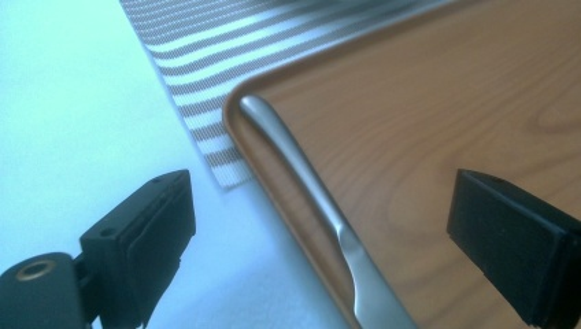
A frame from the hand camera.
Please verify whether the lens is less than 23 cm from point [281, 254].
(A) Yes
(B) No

A

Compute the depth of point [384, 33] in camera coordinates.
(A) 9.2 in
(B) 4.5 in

A

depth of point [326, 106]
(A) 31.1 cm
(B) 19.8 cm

B

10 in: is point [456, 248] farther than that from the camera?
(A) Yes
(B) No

B

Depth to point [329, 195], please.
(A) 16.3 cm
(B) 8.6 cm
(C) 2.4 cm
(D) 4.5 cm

A

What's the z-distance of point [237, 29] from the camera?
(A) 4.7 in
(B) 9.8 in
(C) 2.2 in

B

